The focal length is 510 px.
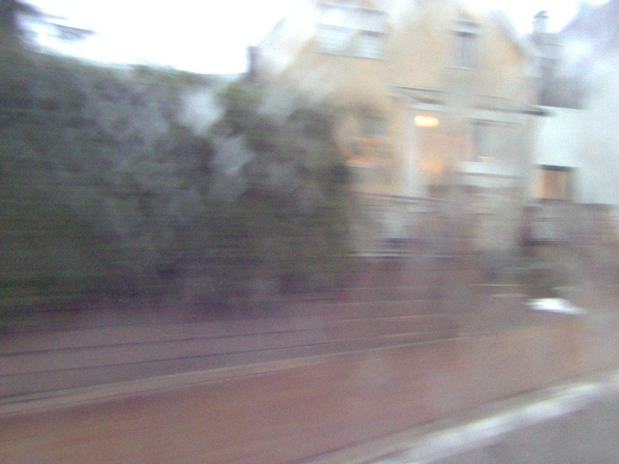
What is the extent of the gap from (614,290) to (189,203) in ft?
25.0

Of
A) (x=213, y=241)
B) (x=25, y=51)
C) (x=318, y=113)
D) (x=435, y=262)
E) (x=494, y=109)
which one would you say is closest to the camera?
(x=25, y=51)

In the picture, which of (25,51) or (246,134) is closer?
(25,51)

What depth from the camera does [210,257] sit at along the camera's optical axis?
417 centimetres

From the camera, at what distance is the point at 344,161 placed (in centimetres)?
489

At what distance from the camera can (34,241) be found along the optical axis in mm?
3334

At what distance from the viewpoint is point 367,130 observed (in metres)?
5.19

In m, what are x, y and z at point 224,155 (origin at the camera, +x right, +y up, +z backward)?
(-0.70, 0.60, -4.15)

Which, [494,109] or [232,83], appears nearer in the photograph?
[232,83]

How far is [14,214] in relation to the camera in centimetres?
327

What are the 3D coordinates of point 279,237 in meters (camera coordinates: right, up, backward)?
(-0.27, -0.04, -4.47)

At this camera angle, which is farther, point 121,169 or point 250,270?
point 250,270

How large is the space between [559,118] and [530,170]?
1.65 metres

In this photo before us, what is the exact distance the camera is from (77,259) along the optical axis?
3495 millimetres

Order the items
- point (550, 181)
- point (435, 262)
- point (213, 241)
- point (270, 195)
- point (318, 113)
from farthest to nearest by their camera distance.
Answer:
point (550, 181) → point (435, 262) → point (318, 113) → point (270, 195) → point (213, 241)

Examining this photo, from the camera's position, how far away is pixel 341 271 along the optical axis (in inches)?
197

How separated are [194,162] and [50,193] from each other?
1092 mm

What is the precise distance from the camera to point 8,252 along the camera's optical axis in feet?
10.7

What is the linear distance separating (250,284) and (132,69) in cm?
199

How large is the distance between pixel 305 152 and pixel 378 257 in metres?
1.48

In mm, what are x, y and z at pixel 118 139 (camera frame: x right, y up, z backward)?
(-1400, 650, -3686)

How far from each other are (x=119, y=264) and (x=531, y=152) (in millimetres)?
12908

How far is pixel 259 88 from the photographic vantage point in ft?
15.3
